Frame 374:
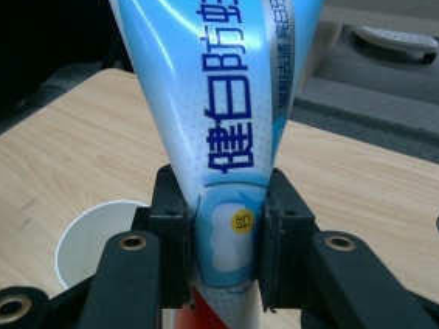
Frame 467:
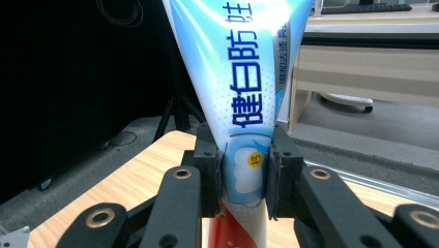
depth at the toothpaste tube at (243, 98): 0.079m
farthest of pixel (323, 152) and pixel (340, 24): Pixel (323, 152)
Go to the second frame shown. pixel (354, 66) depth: 1.233m
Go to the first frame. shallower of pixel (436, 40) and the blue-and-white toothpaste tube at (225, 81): The blue-and-white toothpaste tube at (225, 81)
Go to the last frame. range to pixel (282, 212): 0.079m
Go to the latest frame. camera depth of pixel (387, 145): 1.406m
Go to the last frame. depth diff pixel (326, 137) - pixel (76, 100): 0.291m
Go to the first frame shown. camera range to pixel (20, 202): 0.366m
